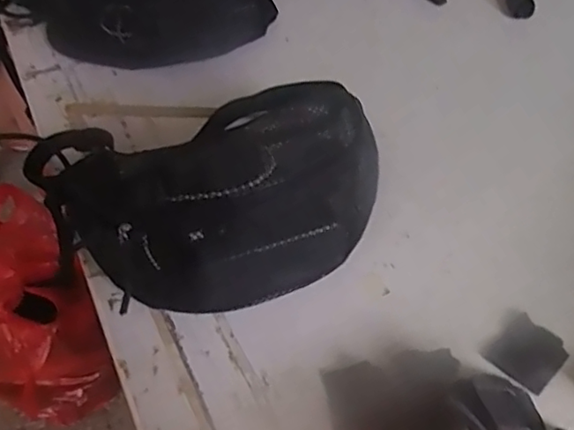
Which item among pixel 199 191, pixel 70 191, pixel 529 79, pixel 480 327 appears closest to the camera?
pixel 199 191

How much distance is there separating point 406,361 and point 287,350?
95 mm

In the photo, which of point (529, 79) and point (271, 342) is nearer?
point (271, 342)

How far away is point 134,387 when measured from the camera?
47.6 centimetres

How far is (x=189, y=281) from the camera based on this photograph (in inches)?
19.22

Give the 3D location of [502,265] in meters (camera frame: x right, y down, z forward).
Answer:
(0.190, 0.045, 0.532)

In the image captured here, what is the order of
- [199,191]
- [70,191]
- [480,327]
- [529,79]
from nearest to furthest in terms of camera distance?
[199,191], [480,327], [70,191], [529,79]

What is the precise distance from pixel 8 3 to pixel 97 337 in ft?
2.14

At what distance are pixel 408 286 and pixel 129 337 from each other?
0.794 ft

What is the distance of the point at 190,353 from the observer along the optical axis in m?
0.49

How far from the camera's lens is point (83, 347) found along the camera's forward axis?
3.987 ft

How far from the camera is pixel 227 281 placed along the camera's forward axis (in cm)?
49.4

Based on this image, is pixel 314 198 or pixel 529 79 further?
pixel 529 79

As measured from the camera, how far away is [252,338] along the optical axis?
1.637 ft

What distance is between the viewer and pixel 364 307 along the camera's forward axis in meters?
0.51

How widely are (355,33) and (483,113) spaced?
0.666ft

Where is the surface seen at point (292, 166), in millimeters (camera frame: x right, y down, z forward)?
(4, -37, 461)

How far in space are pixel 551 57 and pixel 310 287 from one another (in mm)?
440

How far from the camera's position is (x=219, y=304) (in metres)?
0.51

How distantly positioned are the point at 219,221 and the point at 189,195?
3.0cm

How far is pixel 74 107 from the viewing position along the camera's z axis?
70.1cm

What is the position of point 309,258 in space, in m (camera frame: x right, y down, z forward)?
(0.019, 0.037, 0.510)

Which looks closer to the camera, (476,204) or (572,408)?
(572,408)
